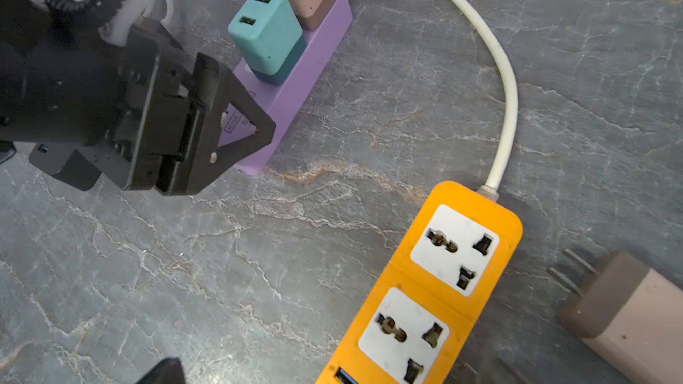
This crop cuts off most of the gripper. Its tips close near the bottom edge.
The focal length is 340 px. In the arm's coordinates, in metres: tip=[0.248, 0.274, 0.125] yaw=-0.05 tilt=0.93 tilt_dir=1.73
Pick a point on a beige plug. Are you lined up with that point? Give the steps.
Beige plug: pixel (644, 327)
Going straight down, the gripper lands at: (371, 366)
Offset right in the picture ≈ 0.120 m
Offset up in the picture ≈ 0.013 m
Picture right, in the arm's axes = (cos(yaw), sin(yaw)) = (cos(-0.05), sin(-0.05)) = (0.999, -0.050)
Picture up, in the arm's axes = (-sin(yaw), cos(yaw)) = (0.050, 0.999)
Move = offset right × picture right + offset up × picture up = 0.120 × (0.999, -0.050) + 0.013 × (0.050, 0.999) = (0.121, 0.007) m
Target = tip + move = (0.248, 0.274) + (0.121, 0.007) = (0.369, 0.281) m
Distance to move = √(0.121² + 0.007²) = 0.121 m
Lined up (within 0.02 m)? 0.121 ≥ 0.02, so no
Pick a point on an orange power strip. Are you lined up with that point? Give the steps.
Orange power strip: pixel (411, 327)
Going straight down, the gripper lands at: (371, 366)
Offset right in the picture ≈ 0.021 m
Offset up in the picture ≈ 0.015 m
Picture right, in the arm's axes = (cos(yaw), sin(yaw)) = (cos(-0.05), sin(-0.05)) = (0.999, -0.050)
Picture up, in the arm's axes = (-sin(yaw), cos(yaw)) = (0.050, 0.999)
Move = offset right × picture right + offset up × picture up = 0.021 × (0.999, -0.050) + 0.015 × (0.050, 0.999) = (0.022, 0.014) m
Target = tip + move = (0.248, 0.274) + (0.022, 0.014) = (0.270, 0.288) m
Distance to move = √(0.022² + 0.014²) = 0.026 m
Lined up (within 0.02 m)? 0.026 ≥ 0.02, so no
